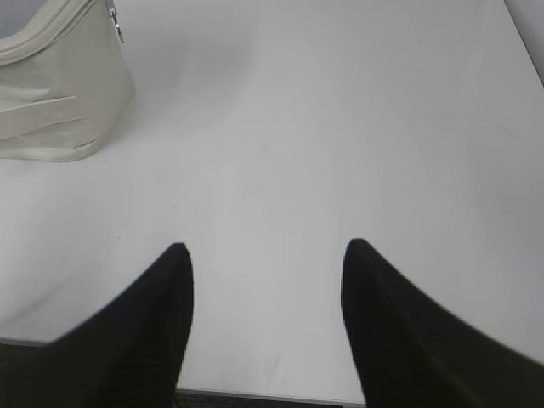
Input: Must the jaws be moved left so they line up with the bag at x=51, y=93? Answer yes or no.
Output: yes
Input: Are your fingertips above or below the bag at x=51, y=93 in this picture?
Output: below
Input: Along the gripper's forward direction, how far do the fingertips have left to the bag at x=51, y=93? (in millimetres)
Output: 262
